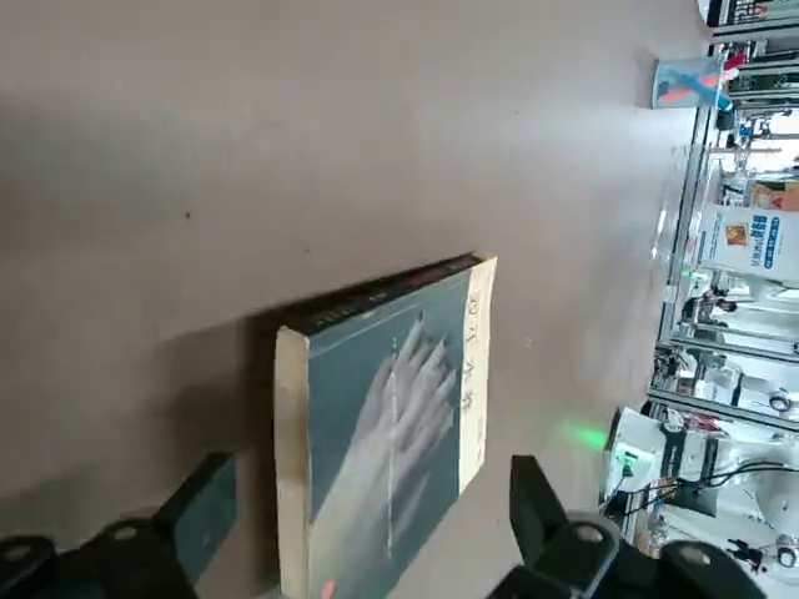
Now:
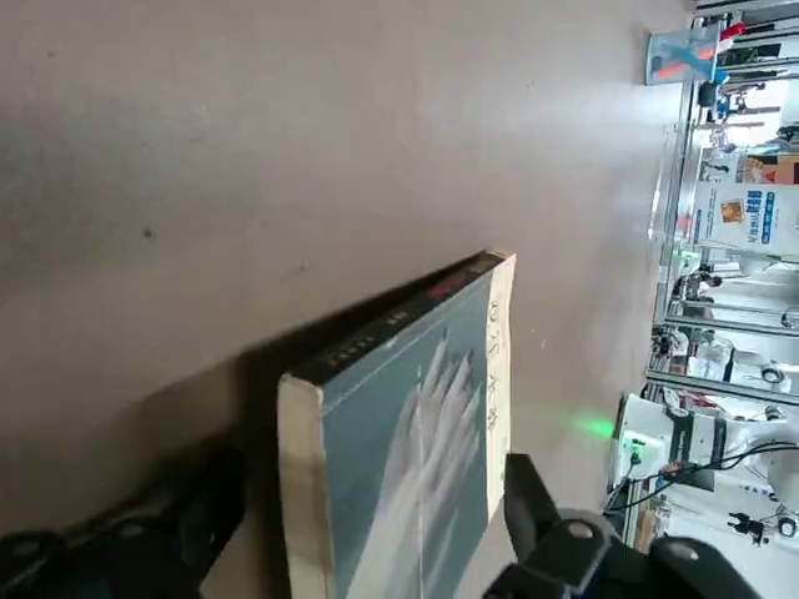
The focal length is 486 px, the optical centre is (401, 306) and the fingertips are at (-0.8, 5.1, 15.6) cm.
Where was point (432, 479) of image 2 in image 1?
[403, 439]
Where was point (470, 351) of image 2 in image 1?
[446, 336]
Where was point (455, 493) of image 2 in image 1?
[425, 458]
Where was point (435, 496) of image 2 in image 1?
[405, 454]
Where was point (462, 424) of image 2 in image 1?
[436, 399]
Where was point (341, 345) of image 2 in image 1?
[328, 311]
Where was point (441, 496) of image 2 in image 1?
[411, 456]
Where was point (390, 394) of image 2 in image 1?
[366, 356]
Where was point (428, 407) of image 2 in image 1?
[402, 375]
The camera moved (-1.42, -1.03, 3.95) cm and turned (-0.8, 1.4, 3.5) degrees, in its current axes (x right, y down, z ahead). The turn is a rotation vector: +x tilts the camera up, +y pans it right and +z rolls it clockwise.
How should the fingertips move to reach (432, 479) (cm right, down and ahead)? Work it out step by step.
Match in image 1: (403, 439)
Lens distortion: small
With the camera's turn undone = (403, 439) rotated by (0.8, -1.4, -3.5) degrees = (399, 432)
Shift in y = 432 - 479 = -47 px
Pixels from centre = 432 - 306 = 126 px
Depth = (focal length · move down - pixels from centre · move ahead) / shift = (486 · (-1.03) - 126 · 3.95) / (-47) = (-500.58 - 497.7) / (-47) = -998.28 / (-47) = 21.2 cm
Right of the camera = (x - centre x) · depth / focal length = (432 - 401) · 21.2 / 486 = 1.4 cm
Down from the camera = (y - centre y) · depth / focal length = (479 - 306) · 21.2 / 486 = 7.5 cm
Offset = (right, down, depth) - fingertips = (1.4, 7.5, 21.2) - (-0.8, 5.1, 15.6) = (2.2, 2.4, 5.6) cm
Between the fingers? no
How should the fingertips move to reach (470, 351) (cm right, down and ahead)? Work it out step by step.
Match in image 1: (446, 336)
Lens distortion: small
With the camera's turn undone = (446, 336) rotated by (0.8, -1.4, -3.5) degrees = (436, 327)
Shift in x = 436 - 470 = -34 px
Pixels from centre = 436 - 401 = 35 px
Depth = (focal length · move right - pixels from centre · move ahead) / shift = (486 · (-1.42) - 35 · 3.95) / (-34) = (-690.12 - 138.25) / (-34) = -828.37 / (-34) = 24.4 cm
Right of the camera = (x - centre x) · depth / focal length = (470 - 401) · 24.4 / 486 = 3.5 cm
Down from the camera = (y - centre y) · depth / focal length = (351 - 306) · 24.4 / 486 = 2.3 cm
Offset = (right, down, depth) - fingertips = (3.5, 2.3, 24.4) - (-0.8, 5.1, 15.6) = (4.3, -2.8, 8.8) cm
Between the fingers? no
